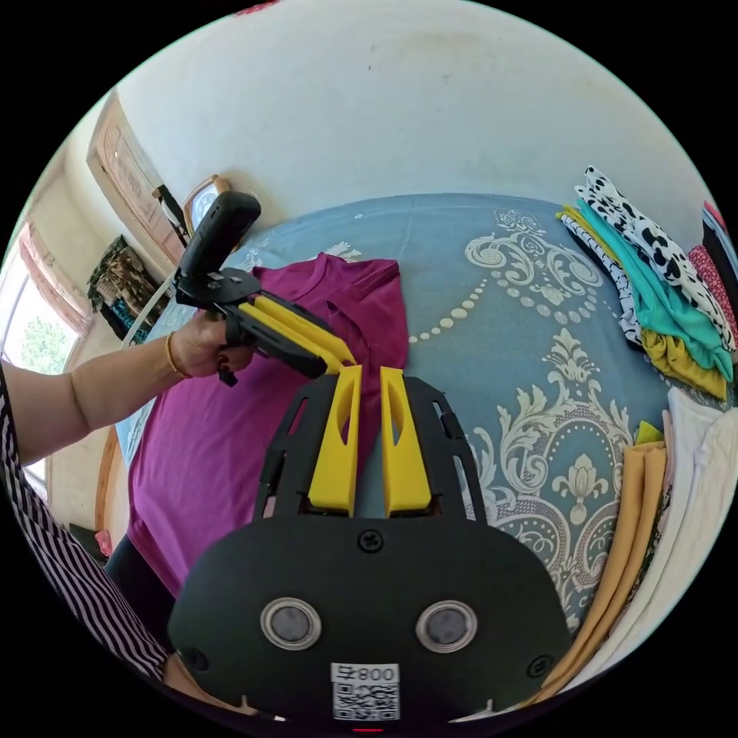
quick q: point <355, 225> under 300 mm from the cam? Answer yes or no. No
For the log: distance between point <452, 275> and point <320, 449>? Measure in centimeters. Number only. 30.2
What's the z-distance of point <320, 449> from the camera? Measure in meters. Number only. 0.075
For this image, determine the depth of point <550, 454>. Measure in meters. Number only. 0.141
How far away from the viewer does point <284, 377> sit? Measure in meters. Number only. 0.274
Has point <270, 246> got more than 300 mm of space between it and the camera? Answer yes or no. Yes
